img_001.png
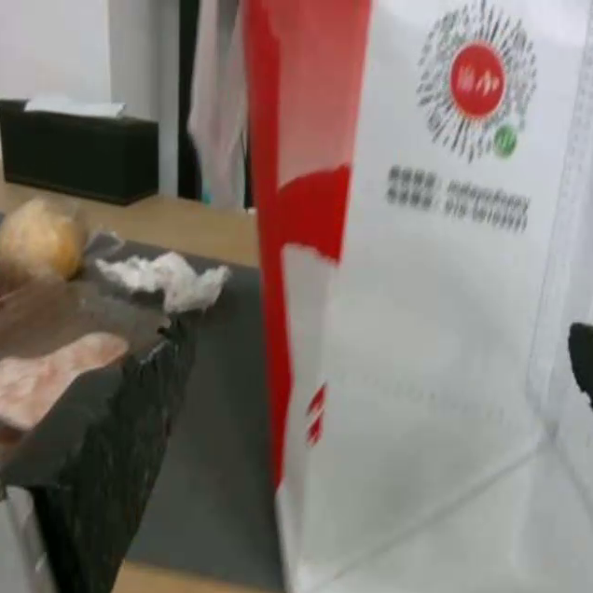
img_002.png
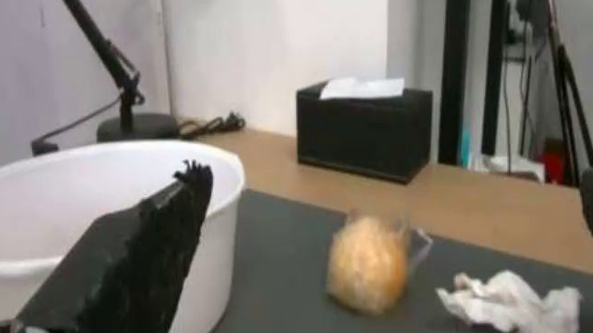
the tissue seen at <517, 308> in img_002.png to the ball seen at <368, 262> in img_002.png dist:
133 millimetres
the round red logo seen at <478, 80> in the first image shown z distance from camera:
172 millimetres
